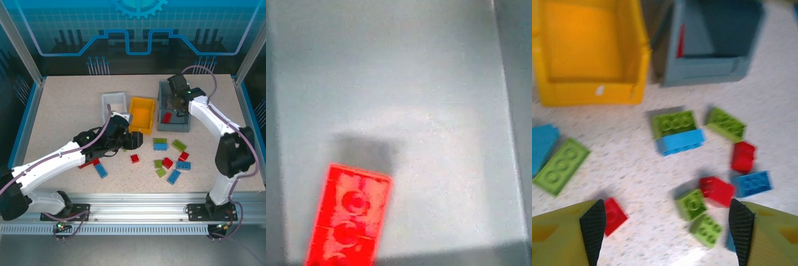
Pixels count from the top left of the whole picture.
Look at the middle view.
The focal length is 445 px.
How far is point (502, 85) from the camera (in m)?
0.243
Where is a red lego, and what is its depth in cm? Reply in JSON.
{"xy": [345, 230], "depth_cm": 21.8}
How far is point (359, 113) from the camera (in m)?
0.248
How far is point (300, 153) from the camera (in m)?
0.247
